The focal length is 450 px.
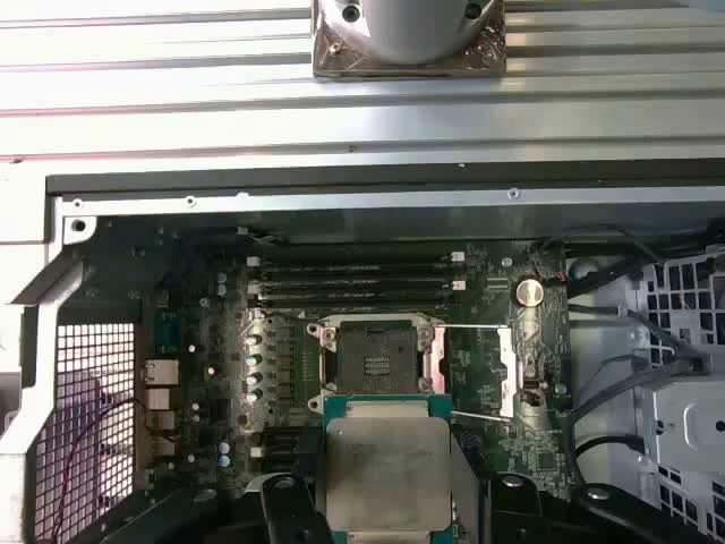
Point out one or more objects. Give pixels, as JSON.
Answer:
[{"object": "cpu cover", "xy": [508, 370]}]

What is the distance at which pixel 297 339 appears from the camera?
13.16 inches

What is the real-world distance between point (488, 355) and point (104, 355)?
0.840 feet

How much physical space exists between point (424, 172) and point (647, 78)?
291 millimetres

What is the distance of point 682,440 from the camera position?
9.63 inches

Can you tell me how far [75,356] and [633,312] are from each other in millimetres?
377

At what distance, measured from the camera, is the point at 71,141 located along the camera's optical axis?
1.206 ft

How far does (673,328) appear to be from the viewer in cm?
30.8

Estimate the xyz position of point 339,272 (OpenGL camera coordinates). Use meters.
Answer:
(-0.015, 0.003, -0.337)

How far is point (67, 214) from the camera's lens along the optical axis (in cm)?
19.5

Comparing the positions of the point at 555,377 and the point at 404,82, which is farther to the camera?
the point at 404,82

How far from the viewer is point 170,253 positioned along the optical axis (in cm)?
29.7

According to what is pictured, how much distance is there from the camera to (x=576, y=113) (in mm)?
362

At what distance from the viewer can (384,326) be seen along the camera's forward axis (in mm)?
332

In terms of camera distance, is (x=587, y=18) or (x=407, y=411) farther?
(x=587, y=18)

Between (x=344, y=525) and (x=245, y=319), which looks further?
(x=245, y=319)

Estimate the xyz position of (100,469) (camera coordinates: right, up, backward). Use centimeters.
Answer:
(-15.1, -11.2, -25.9)

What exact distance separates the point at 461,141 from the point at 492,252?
0.10 meters
